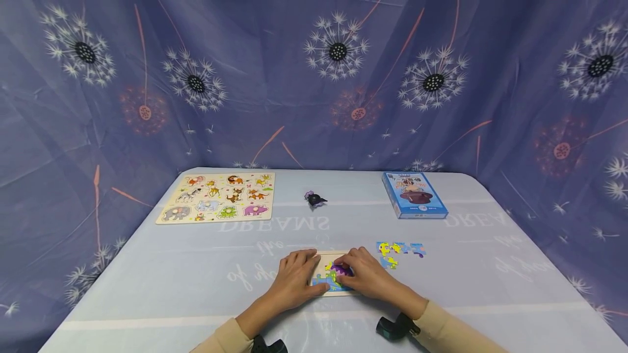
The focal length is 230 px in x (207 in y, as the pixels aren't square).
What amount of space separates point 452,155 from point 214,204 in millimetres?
791

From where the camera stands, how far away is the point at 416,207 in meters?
0.62

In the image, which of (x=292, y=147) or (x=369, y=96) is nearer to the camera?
(x=369, y=96)

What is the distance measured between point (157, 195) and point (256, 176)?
0.949 feet

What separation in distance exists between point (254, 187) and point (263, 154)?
127 mm

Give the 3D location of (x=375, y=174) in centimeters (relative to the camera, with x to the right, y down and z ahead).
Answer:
(22.1, -1.0, 80.8)

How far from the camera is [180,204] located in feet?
2.10

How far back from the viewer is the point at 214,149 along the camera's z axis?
0.76 meters

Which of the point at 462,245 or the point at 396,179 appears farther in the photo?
the point at 396,179

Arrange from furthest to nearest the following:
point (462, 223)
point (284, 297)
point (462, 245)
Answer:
point (462, 223), point (462, 245), point (284, 297)

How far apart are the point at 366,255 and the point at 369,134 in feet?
1.33

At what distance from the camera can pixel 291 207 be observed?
646mm

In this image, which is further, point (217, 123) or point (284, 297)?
point (217, 123)

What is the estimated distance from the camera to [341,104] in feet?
2.02

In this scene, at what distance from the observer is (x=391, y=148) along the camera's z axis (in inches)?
29.50

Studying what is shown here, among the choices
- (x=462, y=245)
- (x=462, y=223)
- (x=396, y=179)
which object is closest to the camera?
(x=462, y=245)

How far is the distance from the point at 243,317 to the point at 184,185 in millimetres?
491

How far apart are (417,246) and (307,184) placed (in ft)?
1.19

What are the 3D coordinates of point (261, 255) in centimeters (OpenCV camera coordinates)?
(-11.9, 20.0, 52.3)

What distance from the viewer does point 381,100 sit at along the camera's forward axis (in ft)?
2.02

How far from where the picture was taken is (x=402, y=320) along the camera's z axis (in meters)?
0.40

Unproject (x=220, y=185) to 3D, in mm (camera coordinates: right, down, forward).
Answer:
(-290, 29, 712)

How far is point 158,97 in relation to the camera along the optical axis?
2.061 feet
